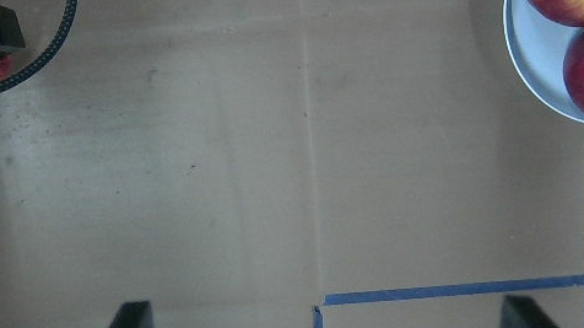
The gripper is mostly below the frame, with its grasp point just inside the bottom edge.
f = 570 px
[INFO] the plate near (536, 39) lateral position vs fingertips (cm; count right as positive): 18.3
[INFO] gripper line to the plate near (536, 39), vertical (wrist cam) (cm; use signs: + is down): -7.8
